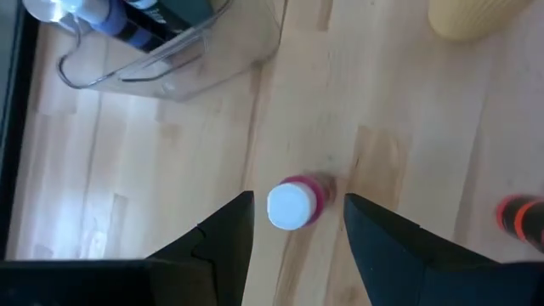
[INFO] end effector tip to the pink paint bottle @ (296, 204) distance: 1.9in.
